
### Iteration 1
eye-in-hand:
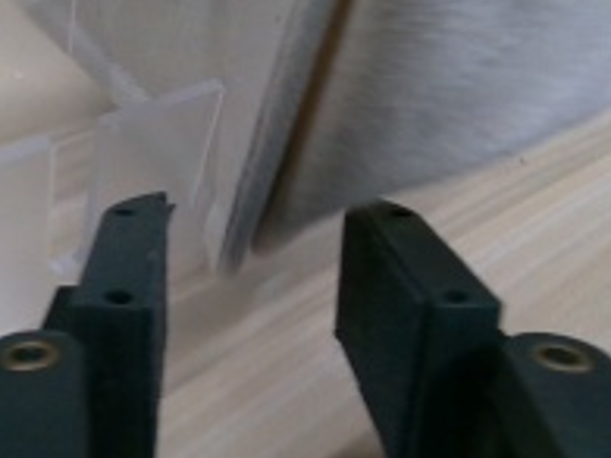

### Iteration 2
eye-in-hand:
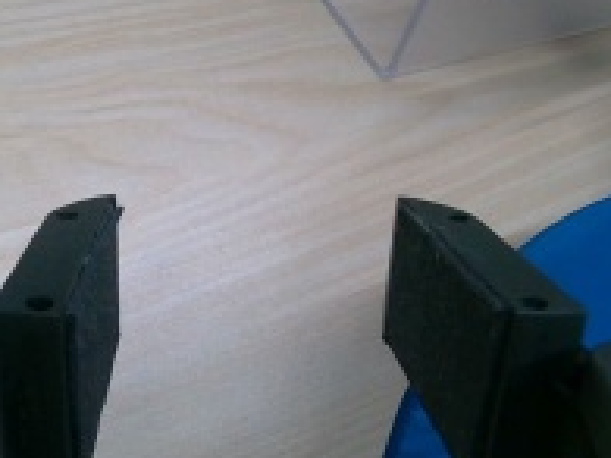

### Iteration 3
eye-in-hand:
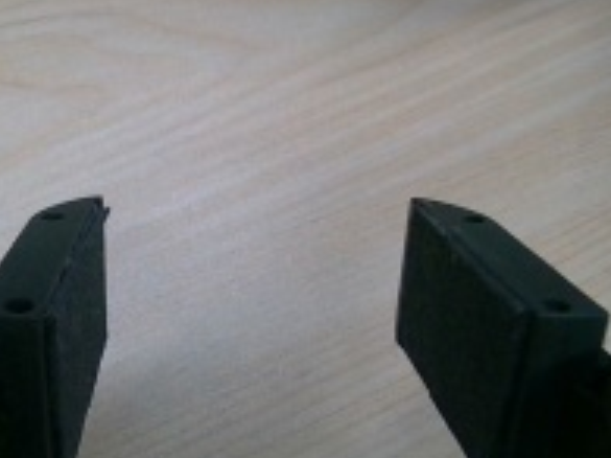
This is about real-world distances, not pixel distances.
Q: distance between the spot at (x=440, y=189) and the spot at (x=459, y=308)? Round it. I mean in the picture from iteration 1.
16 cm
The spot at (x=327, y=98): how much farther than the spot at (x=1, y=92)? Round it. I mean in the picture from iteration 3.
2 cm
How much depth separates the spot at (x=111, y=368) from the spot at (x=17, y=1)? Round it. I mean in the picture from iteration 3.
4 cm
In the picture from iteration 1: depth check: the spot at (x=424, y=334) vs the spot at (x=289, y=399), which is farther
the spot at (x=289, y=399)
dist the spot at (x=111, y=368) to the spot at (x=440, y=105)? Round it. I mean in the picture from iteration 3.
10 cm
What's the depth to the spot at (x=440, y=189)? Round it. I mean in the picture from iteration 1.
24 cm
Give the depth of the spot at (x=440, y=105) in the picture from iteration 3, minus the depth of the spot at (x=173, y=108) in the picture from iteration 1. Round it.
4 cm
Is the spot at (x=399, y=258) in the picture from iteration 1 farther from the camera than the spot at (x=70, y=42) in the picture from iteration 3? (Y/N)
N
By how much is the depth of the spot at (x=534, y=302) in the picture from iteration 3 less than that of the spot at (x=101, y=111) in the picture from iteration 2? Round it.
11 cm
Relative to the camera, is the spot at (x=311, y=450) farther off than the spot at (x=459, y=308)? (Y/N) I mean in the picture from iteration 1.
Y
